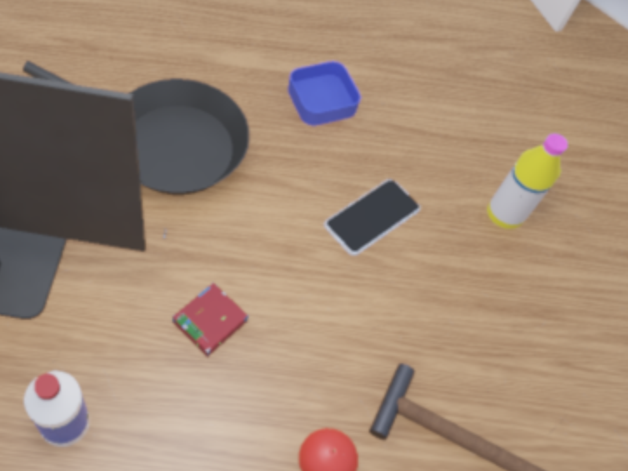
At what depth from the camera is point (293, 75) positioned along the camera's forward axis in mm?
1300

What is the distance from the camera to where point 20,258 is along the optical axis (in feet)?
3.424

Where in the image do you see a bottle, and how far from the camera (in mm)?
(58, 409), 832 mm

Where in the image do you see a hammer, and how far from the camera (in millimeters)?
(470, 442), 1000 millimeters

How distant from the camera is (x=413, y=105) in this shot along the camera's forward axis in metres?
1.339

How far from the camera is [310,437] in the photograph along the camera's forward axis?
3.065 feet

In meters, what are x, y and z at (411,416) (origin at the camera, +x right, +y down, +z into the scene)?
(0.133, 0.252, 1.009)

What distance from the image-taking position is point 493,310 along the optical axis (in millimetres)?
1141

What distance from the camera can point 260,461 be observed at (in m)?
0.961

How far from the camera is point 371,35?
4.651 ft

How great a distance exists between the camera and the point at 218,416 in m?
0.983

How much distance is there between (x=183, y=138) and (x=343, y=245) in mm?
334

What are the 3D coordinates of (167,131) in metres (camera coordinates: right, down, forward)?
(-0.254, -0.181, 1.217)
